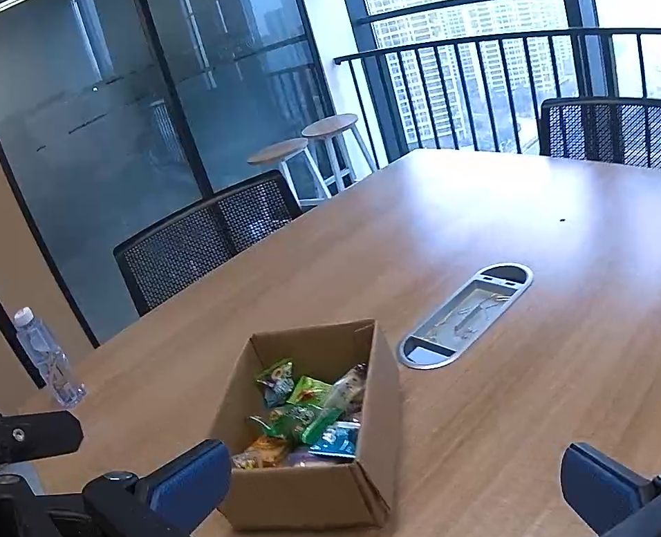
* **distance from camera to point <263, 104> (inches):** 100.8
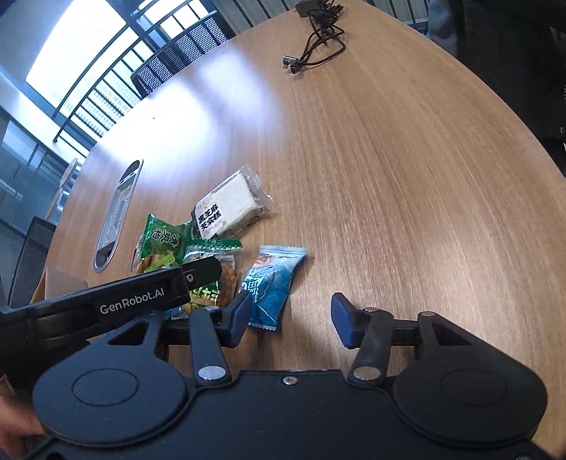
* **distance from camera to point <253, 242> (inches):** 9.1
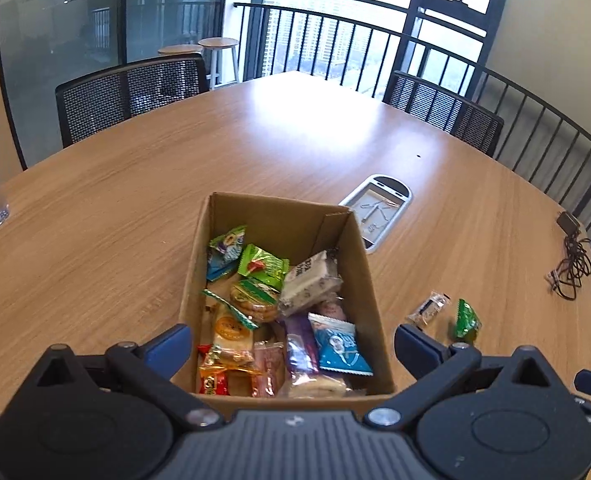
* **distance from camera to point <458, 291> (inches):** 15.9
